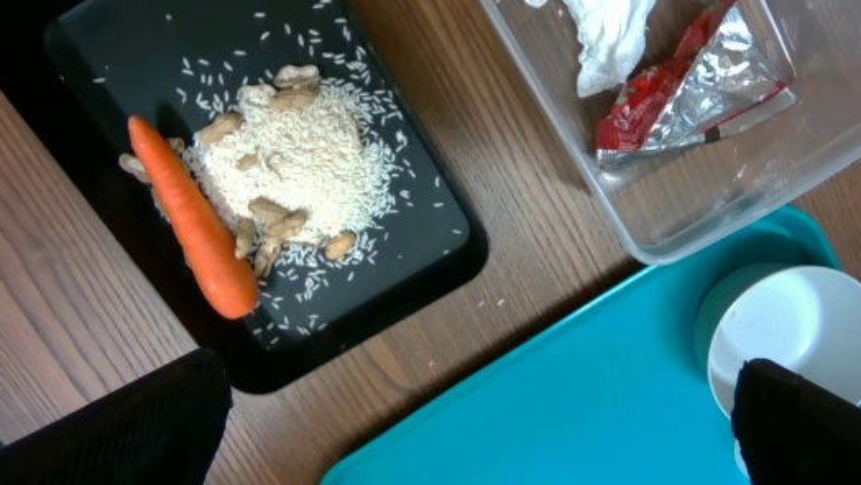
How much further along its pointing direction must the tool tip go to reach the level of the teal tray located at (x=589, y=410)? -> 20.9 cm
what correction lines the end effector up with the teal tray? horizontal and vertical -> 7.7 cm right; 24.4 cm down
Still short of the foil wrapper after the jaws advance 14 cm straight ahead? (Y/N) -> Y
